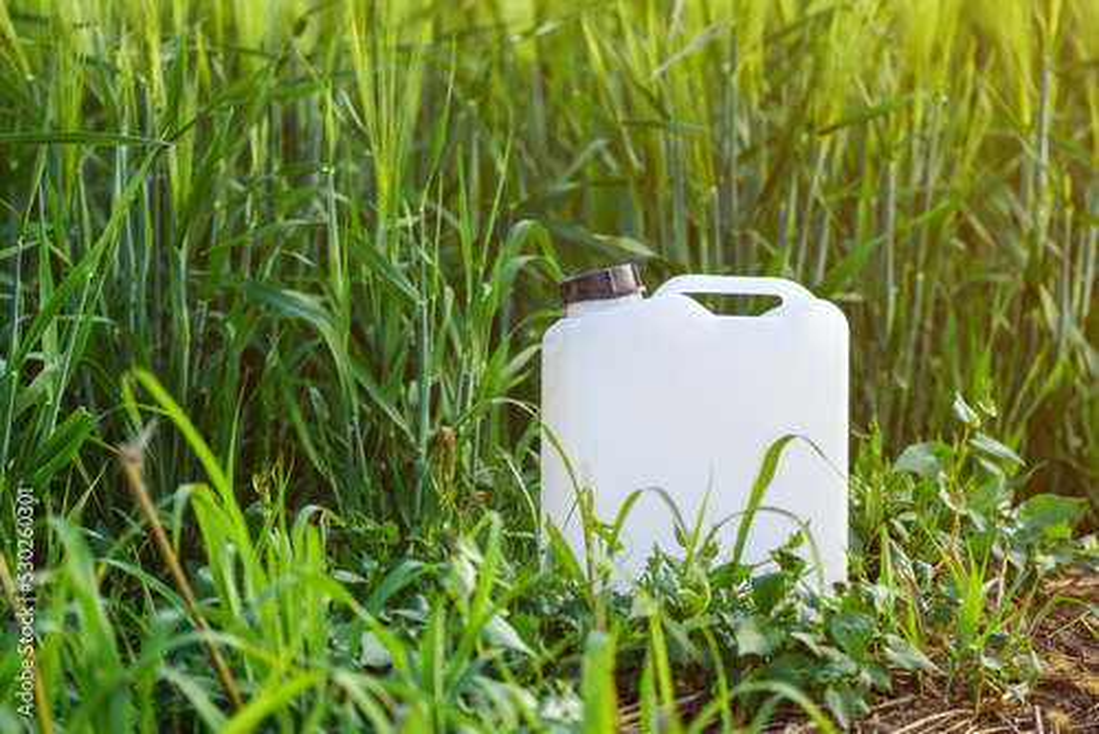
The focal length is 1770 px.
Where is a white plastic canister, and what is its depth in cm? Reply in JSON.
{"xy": [697, 414], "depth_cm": 125.4}
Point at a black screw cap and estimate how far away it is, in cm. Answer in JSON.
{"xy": [601, 284], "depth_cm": 127.1}
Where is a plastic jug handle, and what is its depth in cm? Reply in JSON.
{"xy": [737, 286], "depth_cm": 127.5}
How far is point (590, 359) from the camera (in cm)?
125.0
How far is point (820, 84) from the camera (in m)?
1.567
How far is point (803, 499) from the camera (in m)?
1.268
